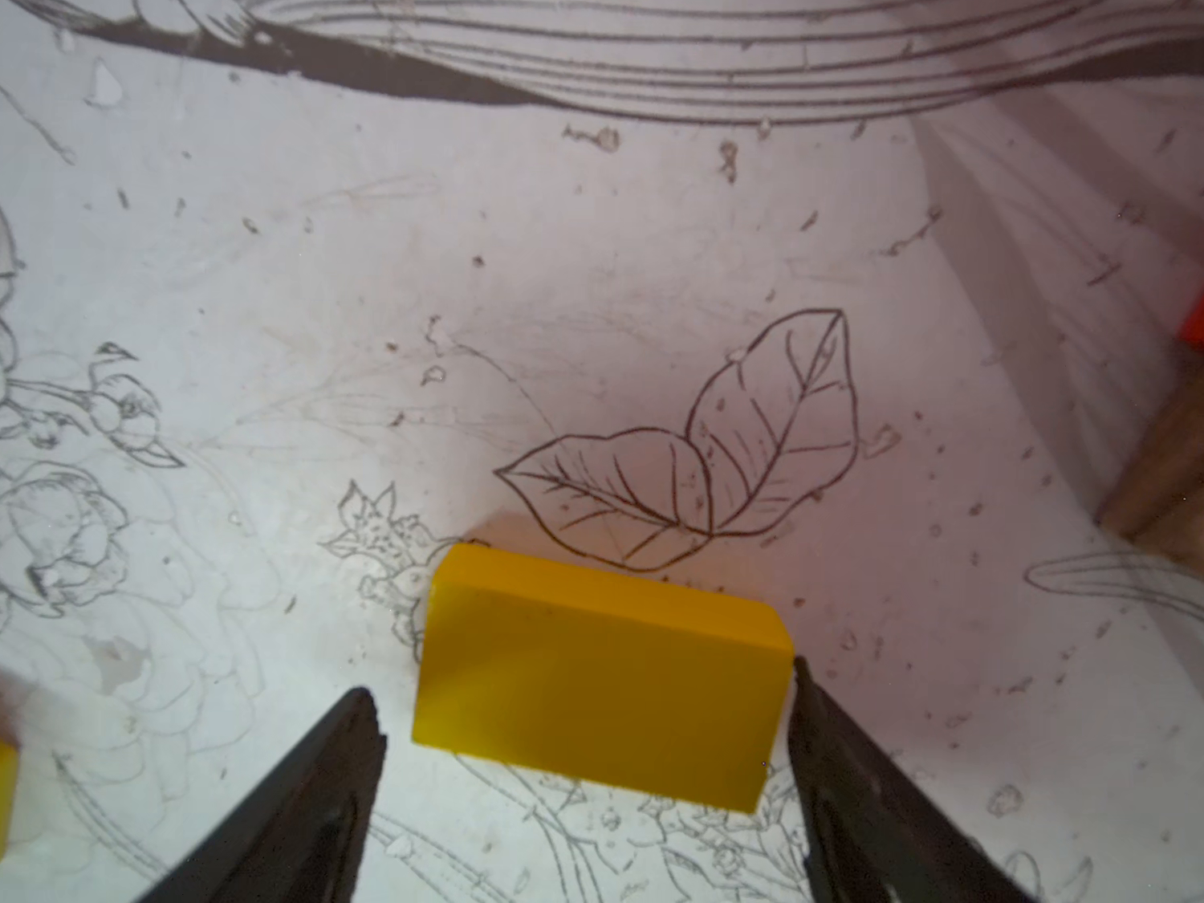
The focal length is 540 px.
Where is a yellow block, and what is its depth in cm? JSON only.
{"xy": [618, 680], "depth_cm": 8.9}
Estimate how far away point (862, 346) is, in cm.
9.4
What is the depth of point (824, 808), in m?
0.083
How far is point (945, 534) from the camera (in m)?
0.098
